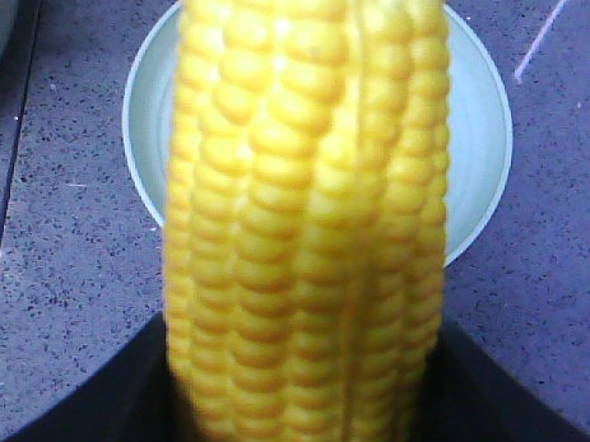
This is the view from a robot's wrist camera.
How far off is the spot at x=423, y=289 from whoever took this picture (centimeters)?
around 9.4 centimeters
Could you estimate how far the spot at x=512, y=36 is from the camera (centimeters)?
around 37.3 centimeters
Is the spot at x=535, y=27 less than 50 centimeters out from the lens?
yep
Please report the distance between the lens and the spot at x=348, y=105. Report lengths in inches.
around 3.2 inches
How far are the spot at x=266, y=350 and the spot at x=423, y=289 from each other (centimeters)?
around 2.5 centimeters
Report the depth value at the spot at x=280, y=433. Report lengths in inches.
around 3.7 inches
